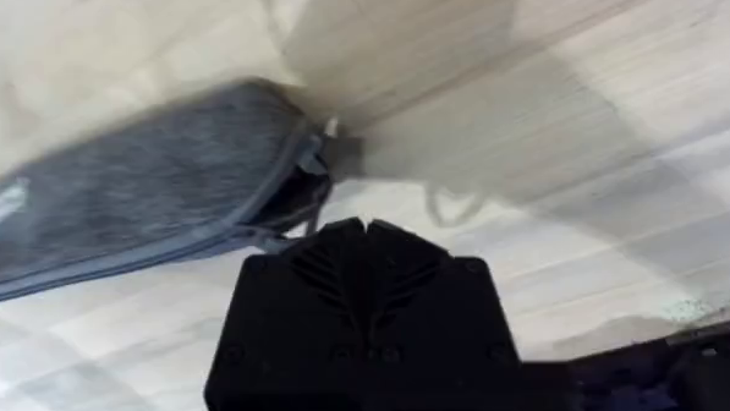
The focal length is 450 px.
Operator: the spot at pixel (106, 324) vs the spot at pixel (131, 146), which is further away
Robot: spot at pixel (106, 324)
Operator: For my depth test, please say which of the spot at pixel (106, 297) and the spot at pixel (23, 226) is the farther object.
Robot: spot at pixel (106, 297)
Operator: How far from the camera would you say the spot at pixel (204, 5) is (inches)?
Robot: 9.4
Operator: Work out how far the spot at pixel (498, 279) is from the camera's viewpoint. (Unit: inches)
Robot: 12.4
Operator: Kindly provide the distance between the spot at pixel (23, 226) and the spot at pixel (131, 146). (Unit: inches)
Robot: 2.8
